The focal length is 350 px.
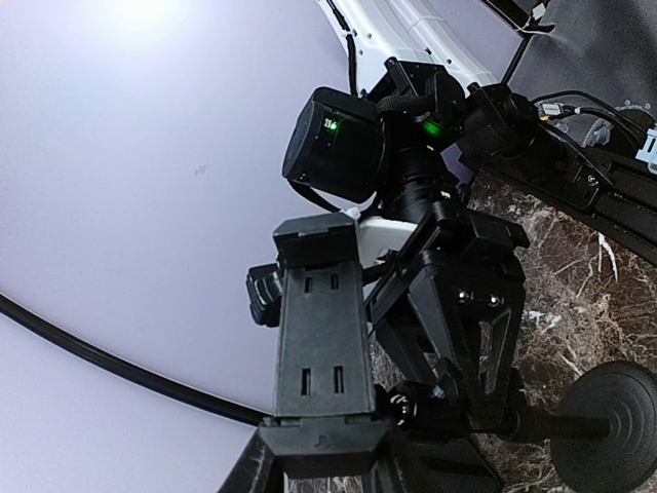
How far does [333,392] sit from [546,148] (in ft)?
1.225

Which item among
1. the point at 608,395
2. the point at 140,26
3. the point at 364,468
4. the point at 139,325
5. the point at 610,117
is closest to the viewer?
the point at 364,468

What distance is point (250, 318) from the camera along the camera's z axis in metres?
0.686

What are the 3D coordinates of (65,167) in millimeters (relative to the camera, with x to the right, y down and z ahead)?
(-475, -149, 527)

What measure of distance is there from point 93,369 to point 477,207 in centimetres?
84.8

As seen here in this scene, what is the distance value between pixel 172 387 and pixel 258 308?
2.354 ft

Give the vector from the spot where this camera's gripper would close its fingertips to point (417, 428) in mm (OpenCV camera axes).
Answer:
(36, 18, 32)

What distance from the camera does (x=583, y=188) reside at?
0.302m

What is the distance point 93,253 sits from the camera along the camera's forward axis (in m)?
0.602

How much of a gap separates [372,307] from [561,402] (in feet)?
0.697

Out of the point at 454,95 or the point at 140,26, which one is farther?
the point at 140,26

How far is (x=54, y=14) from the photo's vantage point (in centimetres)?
40.2

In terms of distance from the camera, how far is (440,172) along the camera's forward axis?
23.2 centimetres

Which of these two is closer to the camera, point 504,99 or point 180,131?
point 504,99

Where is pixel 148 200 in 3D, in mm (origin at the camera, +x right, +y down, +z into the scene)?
(-304, -84, 570)

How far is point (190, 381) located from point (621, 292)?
82.0cm

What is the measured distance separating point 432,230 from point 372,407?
0.358ft

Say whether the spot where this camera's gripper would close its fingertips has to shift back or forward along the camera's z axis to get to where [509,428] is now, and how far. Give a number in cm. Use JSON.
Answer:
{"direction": "forward", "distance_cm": 5.4}

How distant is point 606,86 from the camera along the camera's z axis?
302 mm

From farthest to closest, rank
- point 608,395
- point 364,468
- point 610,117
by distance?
point 610,117, point 608,395, point 364,468

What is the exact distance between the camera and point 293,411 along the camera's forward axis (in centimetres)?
8.4

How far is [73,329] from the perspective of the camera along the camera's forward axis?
0.673 meters

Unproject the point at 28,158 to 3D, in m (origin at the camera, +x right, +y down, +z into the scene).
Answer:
(-0.570, -0.174, 0.507)

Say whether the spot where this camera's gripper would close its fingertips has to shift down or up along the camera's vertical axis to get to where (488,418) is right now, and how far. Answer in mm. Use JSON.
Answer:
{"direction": "down", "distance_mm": 24}

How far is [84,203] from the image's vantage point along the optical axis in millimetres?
560

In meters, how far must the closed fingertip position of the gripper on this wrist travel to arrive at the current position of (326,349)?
0.026
